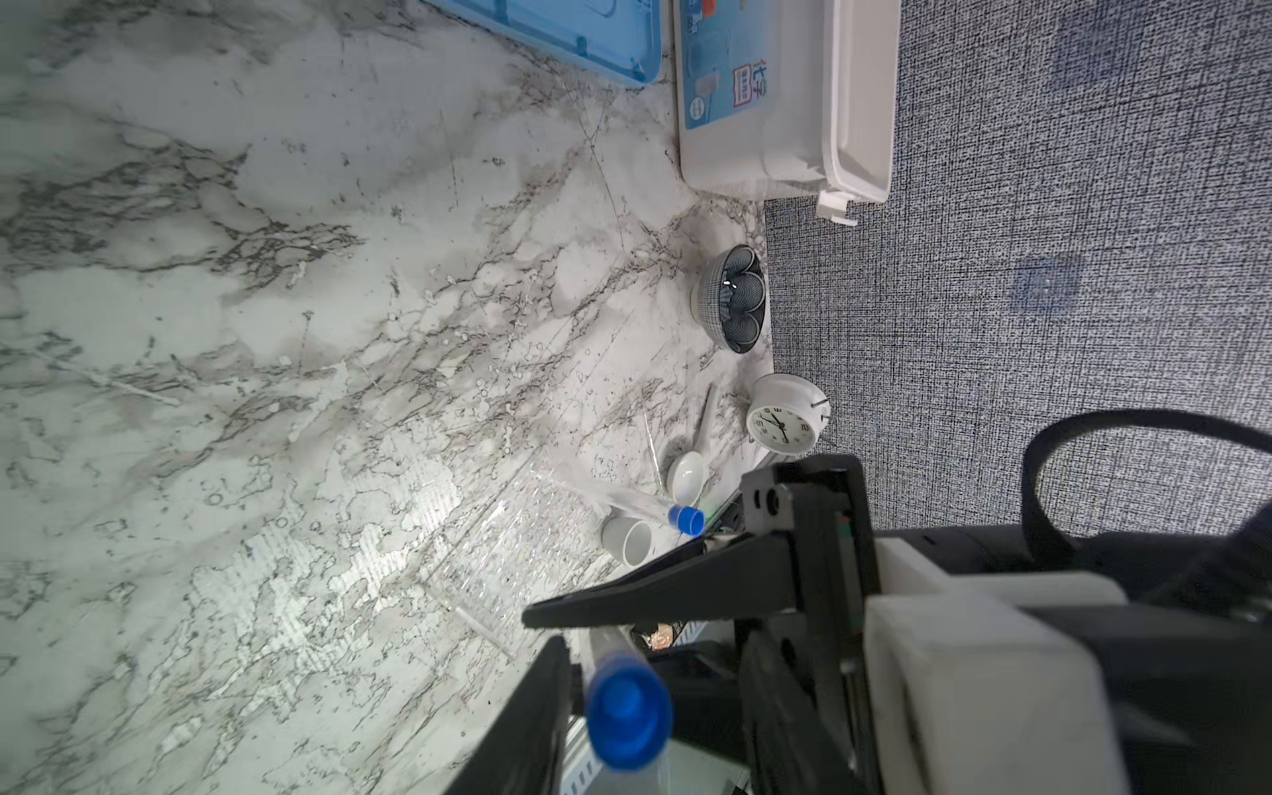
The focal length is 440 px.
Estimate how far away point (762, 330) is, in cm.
69.3
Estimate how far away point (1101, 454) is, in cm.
59.2
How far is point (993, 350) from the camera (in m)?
0.618
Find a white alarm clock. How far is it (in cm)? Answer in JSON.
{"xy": [788, 415], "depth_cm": 60.7}
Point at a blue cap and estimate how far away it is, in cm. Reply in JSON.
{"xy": [629, 702], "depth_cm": 7.8}
